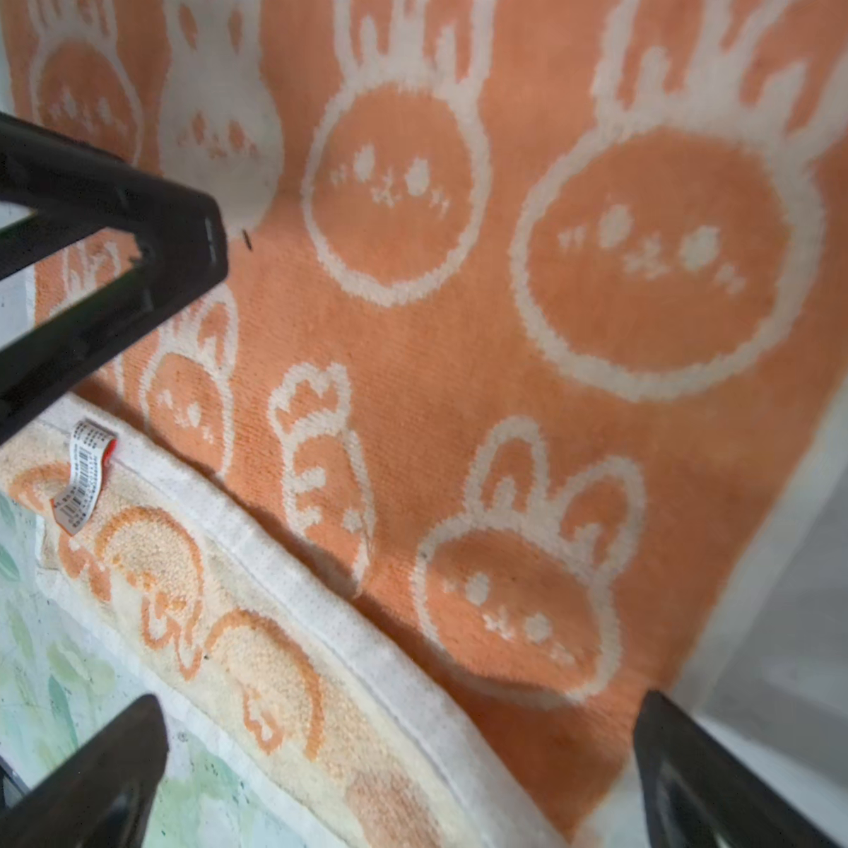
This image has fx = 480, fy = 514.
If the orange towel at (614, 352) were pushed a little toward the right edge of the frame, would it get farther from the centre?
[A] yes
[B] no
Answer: A
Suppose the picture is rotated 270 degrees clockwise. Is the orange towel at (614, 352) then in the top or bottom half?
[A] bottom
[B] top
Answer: B
